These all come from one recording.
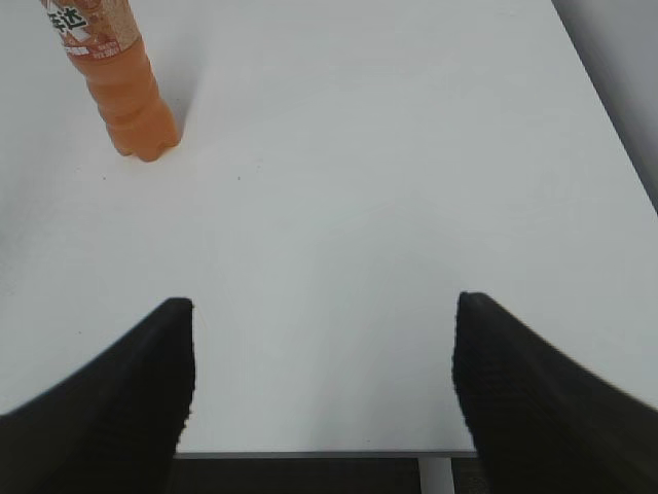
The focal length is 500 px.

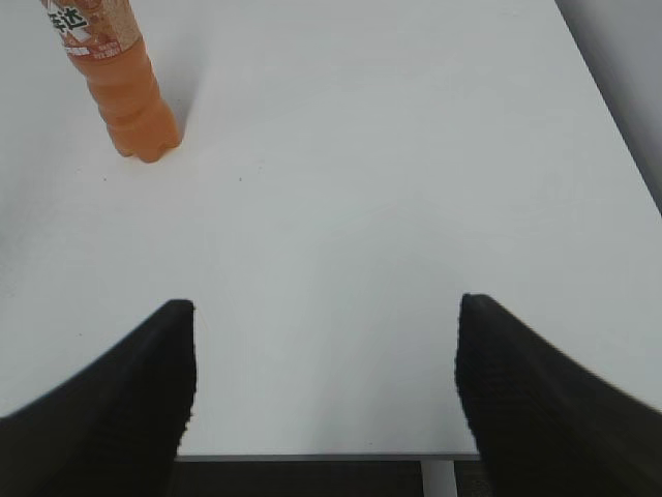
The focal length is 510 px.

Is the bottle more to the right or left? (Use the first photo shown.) Left
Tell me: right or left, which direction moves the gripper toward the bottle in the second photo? Left
